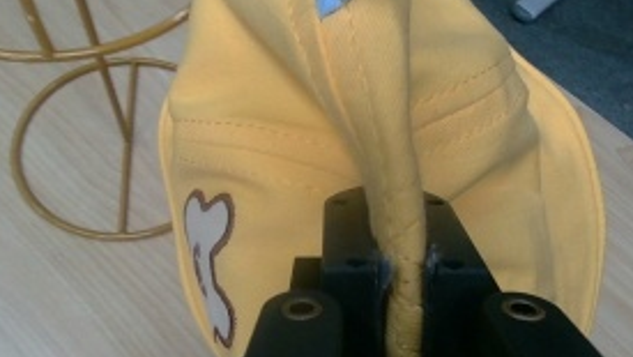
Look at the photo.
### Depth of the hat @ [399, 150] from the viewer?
Its depth is about 0.089m.

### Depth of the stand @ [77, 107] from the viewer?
Its depth is about 0.392m.

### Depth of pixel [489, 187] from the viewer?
Its depth is about 0.155m.

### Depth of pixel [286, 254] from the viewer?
Its depth is about 0.136m.

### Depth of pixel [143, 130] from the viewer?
Its depth is about 0.389m.

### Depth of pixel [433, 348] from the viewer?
Its depth is about 0.079m.

